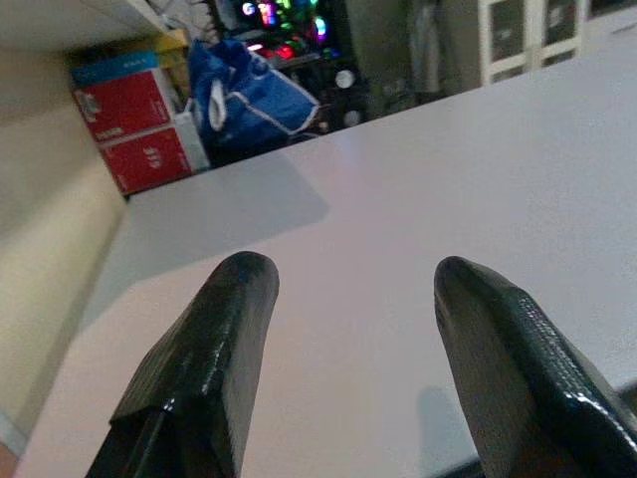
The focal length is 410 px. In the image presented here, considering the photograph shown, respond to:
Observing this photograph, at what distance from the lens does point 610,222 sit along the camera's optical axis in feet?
1.074

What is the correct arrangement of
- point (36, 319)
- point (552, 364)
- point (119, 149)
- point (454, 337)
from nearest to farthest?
1. point (552, 364)
2. point (454, 337)
3. point (36, 319)
4. point (119, 149)

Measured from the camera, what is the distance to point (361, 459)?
0.679 feet

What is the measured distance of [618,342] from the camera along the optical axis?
0.231 meters

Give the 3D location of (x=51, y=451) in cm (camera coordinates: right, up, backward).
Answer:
(-17.6, -13.8, -26.2)

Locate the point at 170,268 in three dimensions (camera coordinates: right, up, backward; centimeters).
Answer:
(-16.8, -3.2, -45.0)

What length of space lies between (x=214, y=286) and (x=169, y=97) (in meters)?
0.799

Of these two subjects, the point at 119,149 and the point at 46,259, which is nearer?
the point at 46,259

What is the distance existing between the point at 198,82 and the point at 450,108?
1.679 feet

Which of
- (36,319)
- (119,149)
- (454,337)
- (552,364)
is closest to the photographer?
(552,364)

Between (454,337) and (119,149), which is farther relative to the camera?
(119,149)

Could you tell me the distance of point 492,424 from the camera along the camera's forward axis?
0.237ft

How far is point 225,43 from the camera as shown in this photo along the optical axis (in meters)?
0.887

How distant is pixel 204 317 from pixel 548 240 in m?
0.327

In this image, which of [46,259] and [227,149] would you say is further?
[227,149]

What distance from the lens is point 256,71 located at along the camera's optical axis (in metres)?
0.862

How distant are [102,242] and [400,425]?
0.550 meters

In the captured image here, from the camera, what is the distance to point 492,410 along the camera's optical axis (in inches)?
2.84

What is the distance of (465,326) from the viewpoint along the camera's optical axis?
84mm

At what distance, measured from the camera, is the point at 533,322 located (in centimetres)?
6.8

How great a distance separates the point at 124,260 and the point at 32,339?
0.521 ft

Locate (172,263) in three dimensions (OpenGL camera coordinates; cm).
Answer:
(-17.1, -2.8, -46.2)

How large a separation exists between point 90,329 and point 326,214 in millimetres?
269
